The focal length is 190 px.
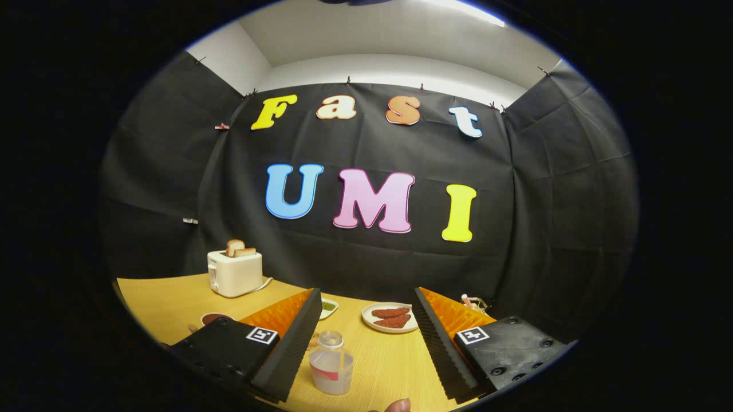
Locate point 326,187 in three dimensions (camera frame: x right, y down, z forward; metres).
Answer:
(-0.209, -0.134, 0.837)

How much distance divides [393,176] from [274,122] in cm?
84.8

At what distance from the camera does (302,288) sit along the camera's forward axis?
26.22 inches

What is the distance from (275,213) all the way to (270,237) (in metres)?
0.139

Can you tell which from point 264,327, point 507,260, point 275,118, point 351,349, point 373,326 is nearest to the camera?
point 264,327

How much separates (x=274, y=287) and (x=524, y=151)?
4.719 feet

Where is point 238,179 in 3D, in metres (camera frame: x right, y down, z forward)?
(-0.797, -0.233, 0.896)

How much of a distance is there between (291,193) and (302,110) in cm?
60.2

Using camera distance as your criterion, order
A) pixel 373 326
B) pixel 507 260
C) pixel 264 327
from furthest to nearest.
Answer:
1. pixel 507 260
2. pixel 373 326
3. pixel 264 327

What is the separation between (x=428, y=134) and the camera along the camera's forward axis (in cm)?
83.6

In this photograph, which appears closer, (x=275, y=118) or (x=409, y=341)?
(x=409, y=341)

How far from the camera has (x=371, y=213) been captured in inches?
31.72

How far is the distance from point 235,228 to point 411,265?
0.965m

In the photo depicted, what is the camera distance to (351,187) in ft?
2.706

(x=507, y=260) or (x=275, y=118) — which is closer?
(x=507, y=260)

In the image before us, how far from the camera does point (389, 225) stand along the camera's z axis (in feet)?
2.609

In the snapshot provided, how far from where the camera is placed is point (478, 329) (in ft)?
0.203

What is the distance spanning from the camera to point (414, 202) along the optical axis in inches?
31.47

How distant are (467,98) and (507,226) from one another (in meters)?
0.928

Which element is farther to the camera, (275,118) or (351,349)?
(275,118)

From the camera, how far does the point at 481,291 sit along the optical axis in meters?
0.726

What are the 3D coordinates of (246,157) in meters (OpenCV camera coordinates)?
(-0.765, -0.389, 0.908)

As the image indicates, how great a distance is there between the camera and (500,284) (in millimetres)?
711
